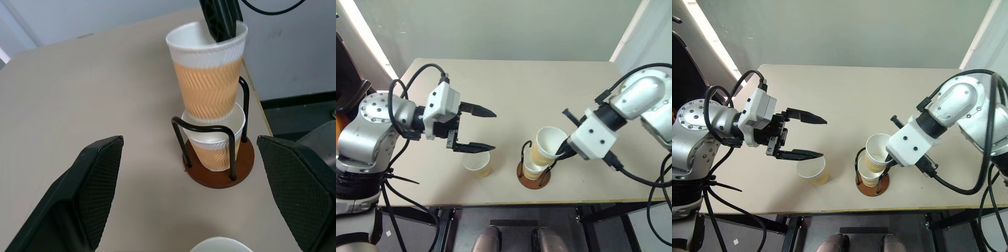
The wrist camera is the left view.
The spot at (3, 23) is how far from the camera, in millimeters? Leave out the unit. 765
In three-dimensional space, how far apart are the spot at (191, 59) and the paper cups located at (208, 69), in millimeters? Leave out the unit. 16
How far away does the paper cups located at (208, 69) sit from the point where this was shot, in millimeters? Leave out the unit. 167
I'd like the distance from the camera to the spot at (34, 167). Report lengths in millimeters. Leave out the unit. 384
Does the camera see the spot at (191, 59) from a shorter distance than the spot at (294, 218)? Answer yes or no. No
